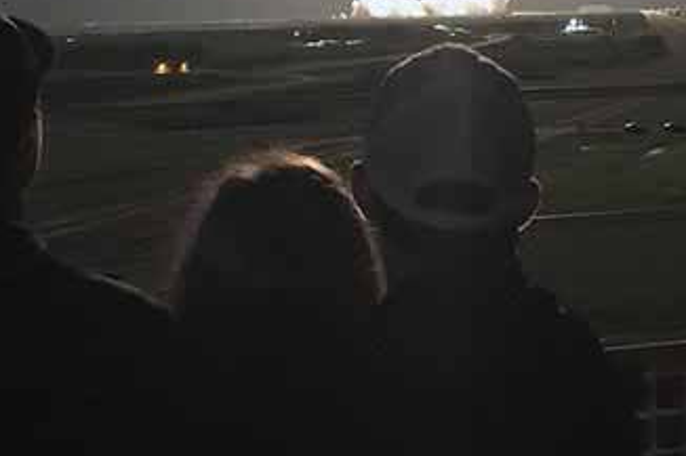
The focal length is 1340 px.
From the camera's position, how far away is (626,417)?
1.77m

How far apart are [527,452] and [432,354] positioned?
17cm

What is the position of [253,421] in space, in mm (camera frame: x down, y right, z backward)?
(220, -103, -1547)

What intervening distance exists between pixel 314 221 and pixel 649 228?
56.3 ft

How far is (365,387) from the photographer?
65.5 inches

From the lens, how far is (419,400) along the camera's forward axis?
1688 mm

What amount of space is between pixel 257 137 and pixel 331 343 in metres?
29.8

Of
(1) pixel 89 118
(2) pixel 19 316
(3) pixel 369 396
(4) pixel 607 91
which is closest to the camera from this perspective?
(2) pixel 19 316

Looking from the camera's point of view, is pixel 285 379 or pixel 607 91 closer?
pixel 285 379

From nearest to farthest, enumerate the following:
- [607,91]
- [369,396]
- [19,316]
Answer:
1. [19,316]
2. [369,396]
3. [607,91]

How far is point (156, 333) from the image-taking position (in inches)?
57.9

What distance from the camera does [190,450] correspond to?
1.48m

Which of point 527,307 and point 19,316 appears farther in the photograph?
point 527,307

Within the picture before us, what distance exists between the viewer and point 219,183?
1807 mm

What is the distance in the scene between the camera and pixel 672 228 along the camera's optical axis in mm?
18416

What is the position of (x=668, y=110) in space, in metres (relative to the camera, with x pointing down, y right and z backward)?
(-3.50, 9.59, -39.92)

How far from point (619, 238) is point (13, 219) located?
1666cm

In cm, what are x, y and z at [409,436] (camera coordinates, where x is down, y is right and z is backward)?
(26, 8, -169)

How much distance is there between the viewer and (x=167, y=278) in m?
1.93

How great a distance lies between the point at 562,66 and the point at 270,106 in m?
26.2

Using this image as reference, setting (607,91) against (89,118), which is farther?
(89,118)

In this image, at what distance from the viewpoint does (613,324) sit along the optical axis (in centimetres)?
1249

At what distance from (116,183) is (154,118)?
13290mm
